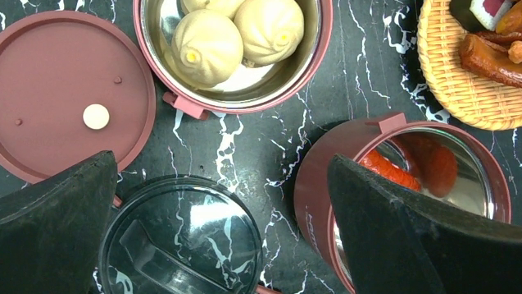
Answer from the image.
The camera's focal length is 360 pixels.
**how far in front of the tool tip is the woven plate seen at (492, 105), along the approach
Roughly is fine.**
15 cm.

**Sideways move to line up with the woven plate seen at (492, 105), please. Roughly is fine.**
Right: 27 cm.

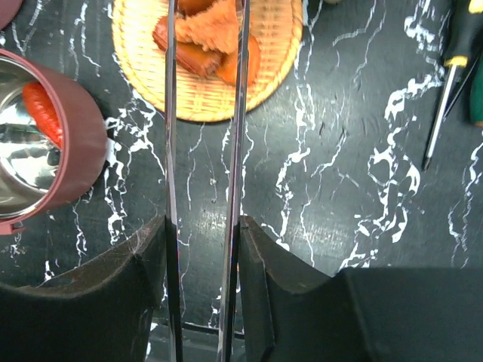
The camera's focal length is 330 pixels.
**how far in front of the tool tip is the orange food seen at (228, 71), along the approach
Roughly is fine.**
19 cm.

**Sideways move to line up with the orange food seen at (228, 71), please. Roughly is fine.**
Right: 2 cm.

